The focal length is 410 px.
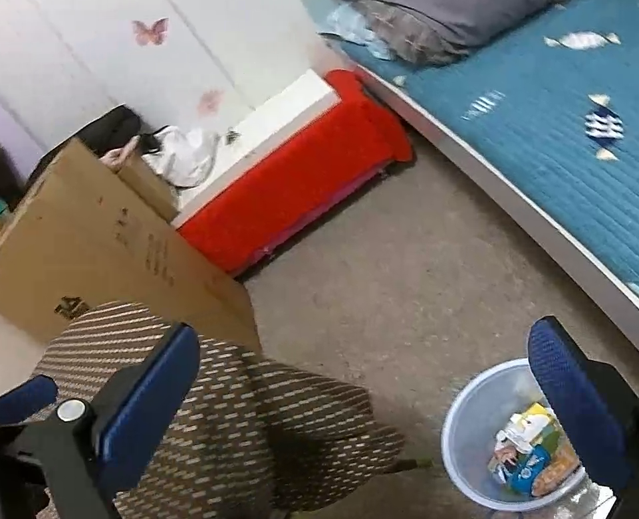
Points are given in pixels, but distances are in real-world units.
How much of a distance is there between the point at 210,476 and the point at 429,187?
118.1cm

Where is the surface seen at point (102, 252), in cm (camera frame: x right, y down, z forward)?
(-52.3, -0.1, 88.8)

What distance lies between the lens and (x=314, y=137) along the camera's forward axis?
122.1cm

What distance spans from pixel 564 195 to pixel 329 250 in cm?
93.6

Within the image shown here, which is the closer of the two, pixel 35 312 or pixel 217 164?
pixel 35 312

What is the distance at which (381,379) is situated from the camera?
39.69 inches

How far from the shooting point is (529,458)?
25.34 inches

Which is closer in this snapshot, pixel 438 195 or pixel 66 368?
pixel 66 368

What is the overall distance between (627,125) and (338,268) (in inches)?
37.75

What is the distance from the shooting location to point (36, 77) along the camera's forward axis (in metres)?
1.140

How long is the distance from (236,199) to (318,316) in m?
0.449

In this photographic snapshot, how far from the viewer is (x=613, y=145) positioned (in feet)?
1.605

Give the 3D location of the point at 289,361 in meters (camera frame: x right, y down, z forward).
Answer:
(-0.094, 0.308, 1.215)

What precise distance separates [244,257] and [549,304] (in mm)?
990

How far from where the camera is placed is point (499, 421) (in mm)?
711

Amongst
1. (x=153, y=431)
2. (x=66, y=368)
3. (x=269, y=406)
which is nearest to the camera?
(x=153, y=431)

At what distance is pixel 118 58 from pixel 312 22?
0.721 meters

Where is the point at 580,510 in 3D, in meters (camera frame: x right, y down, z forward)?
(0.478, 0.516, 0.567)

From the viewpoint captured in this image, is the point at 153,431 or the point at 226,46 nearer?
the point at 153,431

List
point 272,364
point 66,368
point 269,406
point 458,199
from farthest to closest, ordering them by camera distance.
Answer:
point 458,199 → point 66,368 → point 272,364 → point 269,406

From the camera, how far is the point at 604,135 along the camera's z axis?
50.9cm

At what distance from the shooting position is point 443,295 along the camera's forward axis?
1.041 metres

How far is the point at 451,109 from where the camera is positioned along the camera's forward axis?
76.2cm
